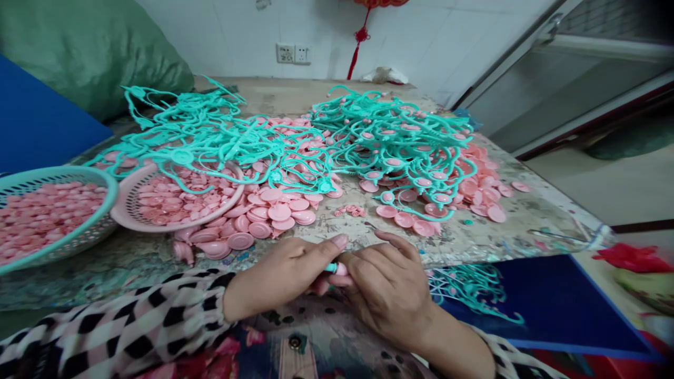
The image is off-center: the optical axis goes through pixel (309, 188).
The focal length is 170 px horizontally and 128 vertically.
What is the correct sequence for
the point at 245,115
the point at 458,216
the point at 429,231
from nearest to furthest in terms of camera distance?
1. the point at 429,231
2. the point at 458,216
3. the point at 245,115

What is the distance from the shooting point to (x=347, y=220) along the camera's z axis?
0.375m

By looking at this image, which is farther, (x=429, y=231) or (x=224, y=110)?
(x=224, y=110)

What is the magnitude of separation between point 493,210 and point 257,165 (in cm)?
60.4

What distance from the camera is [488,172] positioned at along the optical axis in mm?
457

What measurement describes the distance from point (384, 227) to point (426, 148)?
241 mm

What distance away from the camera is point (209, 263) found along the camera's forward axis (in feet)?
1.013

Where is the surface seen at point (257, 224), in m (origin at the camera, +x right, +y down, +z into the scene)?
(-0.102, 0.095, 0.326)

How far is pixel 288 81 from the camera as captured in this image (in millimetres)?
916

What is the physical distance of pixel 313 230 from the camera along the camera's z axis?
1.168 ft

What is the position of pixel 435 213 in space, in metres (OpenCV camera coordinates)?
(0.299, 0.078, 0.392)

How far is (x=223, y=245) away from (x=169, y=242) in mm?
119

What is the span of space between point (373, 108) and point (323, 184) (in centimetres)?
35.7

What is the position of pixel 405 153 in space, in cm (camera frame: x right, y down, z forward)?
(22.7, -10.9, 38.9)

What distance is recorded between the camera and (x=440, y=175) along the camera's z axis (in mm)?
352

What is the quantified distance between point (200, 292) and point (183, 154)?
0.883 ft

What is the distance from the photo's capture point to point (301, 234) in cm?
34.7

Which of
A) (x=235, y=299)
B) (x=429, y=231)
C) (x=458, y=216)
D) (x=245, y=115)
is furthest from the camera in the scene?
(x=245, y=115)

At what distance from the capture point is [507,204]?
0.441m

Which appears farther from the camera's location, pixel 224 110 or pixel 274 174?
pixel 224 110

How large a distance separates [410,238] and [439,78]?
5.008 feet

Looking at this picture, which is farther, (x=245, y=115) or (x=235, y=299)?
(x=245, y=115)

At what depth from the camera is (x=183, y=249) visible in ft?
0.969
